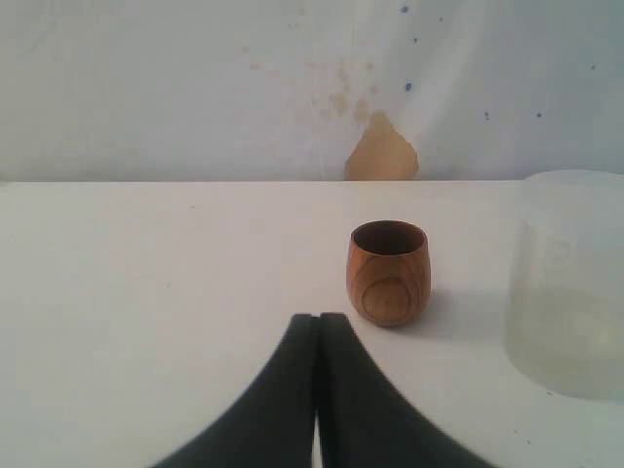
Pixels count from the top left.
Need the farther of the small brown wooden cup at (388, 267) and the frosted plastic cup at (564, 321) from the camera. The small brown wooden cup
How wide should I open the fingers to get around the small brown wooden cup at (388, 267)? 72 mm
Work out how far the frosted plastic cup at (564, 321) is from the small brown wooden cup at (388, 267). 130 mm
